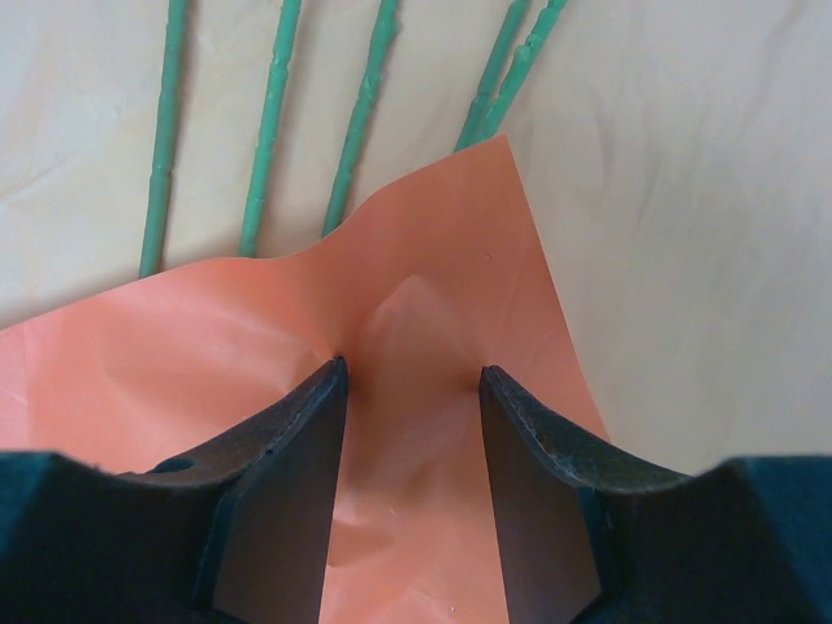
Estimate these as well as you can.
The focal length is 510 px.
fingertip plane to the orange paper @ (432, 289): 1.7 cm
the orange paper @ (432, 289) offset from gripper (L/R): right 0.6 cm
